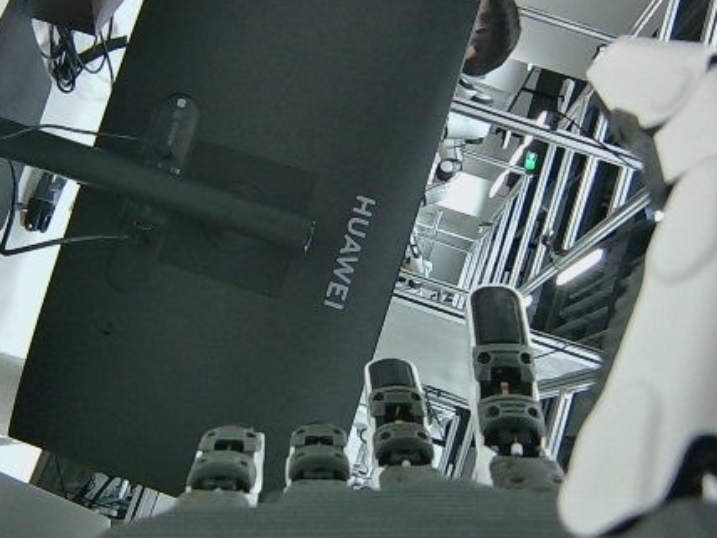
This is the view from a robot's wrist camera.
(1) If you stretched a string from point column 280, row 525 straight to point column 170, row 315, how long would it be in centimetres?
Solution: 63.9
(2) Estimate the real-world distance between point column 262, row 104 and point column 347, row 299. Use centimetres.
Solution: 20.2
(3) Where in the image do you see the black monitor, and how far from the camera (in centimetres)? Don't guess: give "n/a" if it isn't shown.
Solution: column 245, row 230, 65.3cm
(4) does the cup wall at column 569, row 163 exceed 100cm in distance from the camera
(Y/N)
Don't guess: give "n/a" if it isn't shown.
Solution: n/a
